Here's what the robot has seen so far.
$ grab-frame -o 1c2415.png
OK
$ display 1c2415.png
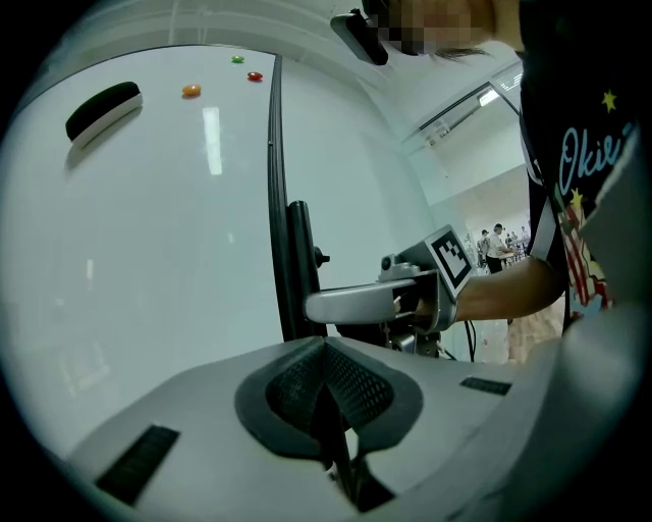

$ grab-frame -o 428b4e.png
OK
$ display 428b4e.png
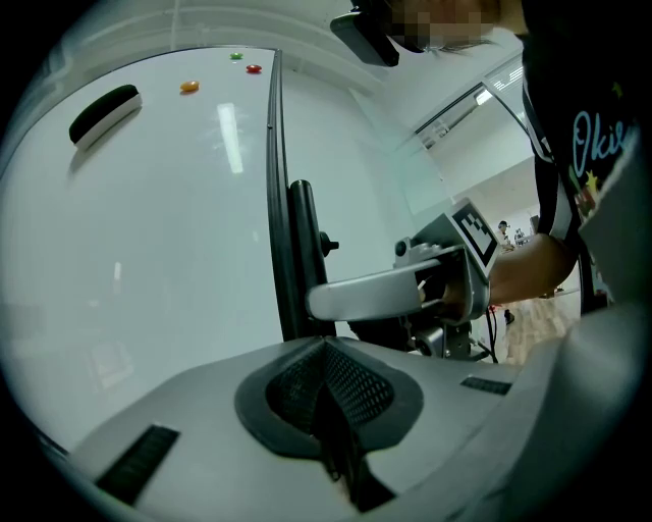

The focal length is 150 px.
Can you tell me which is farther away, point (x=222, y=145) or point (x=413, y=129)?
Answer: Point (x=413, y=129)
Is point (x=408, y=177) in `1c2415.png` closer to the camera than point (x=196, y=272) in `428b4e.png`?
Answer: No
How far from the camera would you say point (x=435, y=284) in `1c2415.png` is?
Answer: Approx. 15.3 cm
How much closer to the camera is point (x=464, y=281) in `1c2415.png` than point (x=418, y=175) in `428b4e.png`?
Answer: 85.8 cm
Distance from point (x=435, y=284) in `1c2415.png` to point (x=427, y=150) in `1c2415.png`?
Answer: Approx. 147.2 cm
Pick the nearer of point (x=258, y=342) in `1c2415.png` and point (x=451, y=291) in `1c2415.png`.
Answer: Point (x=451, y=291) in `1c2415.png`
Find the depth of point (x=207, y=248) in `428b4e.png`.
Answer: Approx. 44.7 cm
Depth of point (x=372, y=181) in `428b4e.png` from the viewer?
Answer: Approx. 97.0 cm
